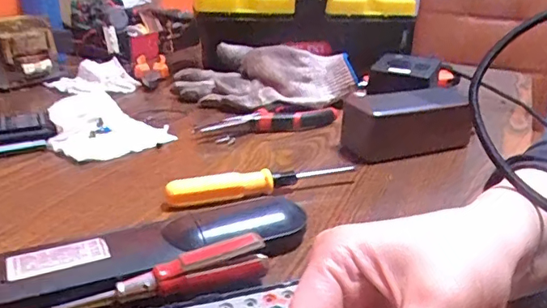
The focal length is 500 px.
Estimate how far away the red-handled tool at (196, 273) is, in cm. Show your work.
Opposite edges: (115, 295), (267, 257)
Physical size across the line of sight ~ 8.9 cm
Apparent size = sqrt((267 - 115)**2 + (295 - 257)**2) = 157 px
Depth = focal length * physical size / apparent size = 500 * 8.9 / 157 = 28.3 cm
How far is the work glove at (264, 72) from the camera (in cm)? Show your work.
Opposite edges: (173, 75), (357, 82)
Physical size across the line of sight ~ 22.6 cm
Apparent size = sqrt((357 - 173)**2 + (82 - 75)**2) = 184 px
Depth = focal length * physical size / apparent size = 500 * 22.6 / 184 = 61.4 cm
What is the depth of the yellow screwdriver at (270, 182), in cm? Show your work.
Opposite edges: (164, 194), (354, 169)
Physical size across the line of sight ~ 15.2 cm
Apparent size = sqrt((354 - 164)**2 + (194 - 169)**2) = 192 px
Depth = focal length * physical size / apparent size = 500 * 15.2 / 192 = 39.6 cm
